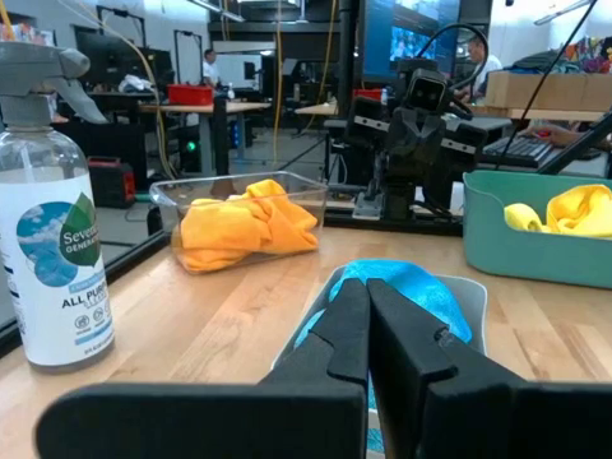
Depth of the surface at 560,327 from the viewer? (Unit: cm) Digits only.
44.3
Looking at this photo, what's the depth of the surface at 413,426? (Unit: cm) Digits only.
6.5
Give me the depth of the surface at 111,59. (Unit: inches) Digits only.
169.1
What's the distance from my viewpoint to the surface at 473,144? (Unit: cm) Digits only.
56.8
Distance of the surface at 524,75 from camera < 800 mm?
No.
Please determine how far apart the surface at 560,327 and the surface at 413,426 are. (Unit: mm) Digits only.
469
